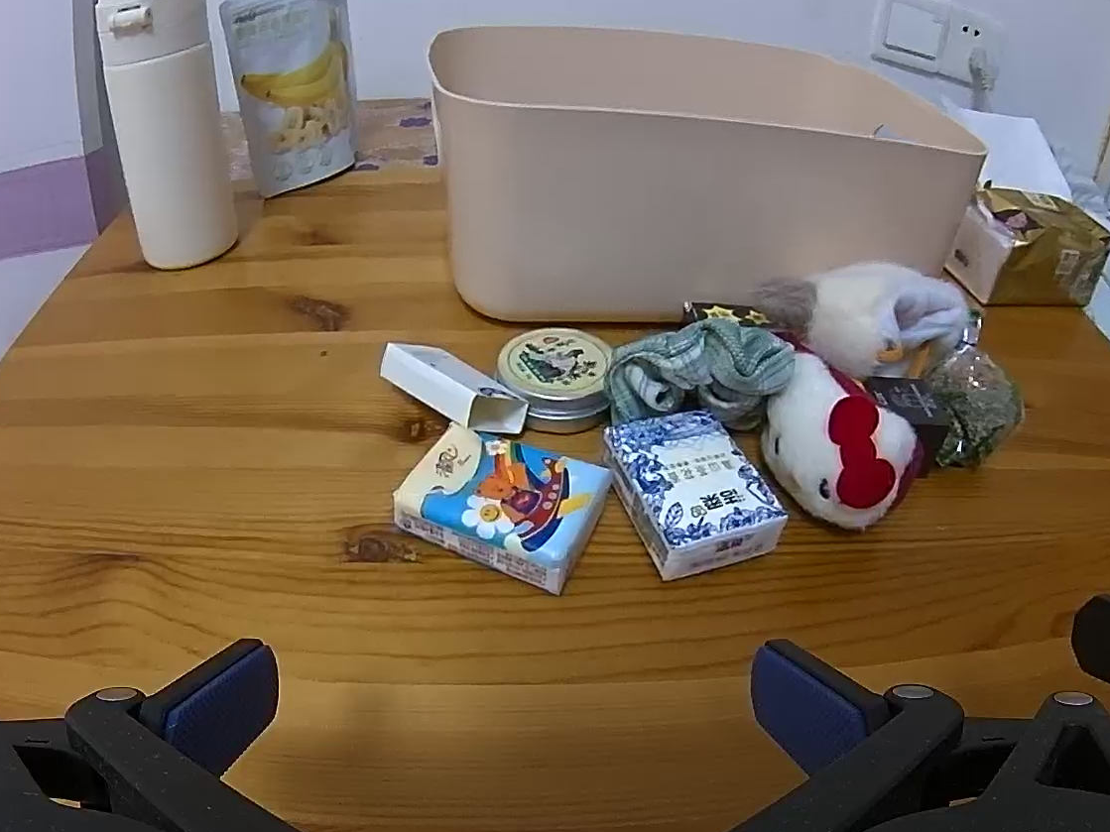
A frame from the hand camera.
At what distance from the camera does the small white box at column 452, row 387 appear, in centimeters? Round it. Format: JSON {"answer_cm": 28}
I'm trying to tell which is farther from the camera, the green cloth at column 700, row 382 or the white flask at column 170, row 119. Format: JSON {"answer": "white flask"}
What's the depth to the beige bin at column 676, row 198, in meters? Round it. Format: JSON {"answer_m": 0.30}
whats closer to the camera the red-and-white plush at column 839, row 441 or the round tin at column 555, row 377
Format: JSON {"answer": "red-and-white plush"}
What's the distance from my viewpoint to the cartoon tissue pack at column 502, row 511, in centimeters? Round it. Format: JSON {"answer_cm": 25}
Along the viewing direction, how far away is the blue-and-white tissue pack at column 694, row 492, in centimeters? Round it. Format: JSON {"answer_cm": 26}
